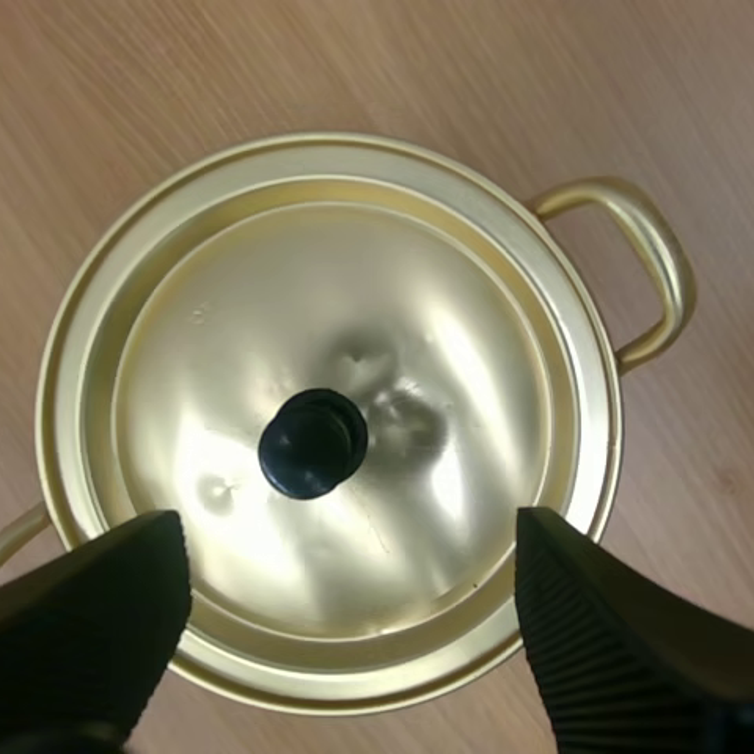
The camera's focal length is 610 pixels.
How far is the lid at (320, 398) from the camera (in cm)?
17.8
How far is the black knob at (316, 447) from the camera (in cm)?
15.7
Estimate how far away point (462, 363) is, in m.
0.181
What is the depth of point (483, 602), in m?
0.182
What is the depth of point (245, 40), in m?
0.241
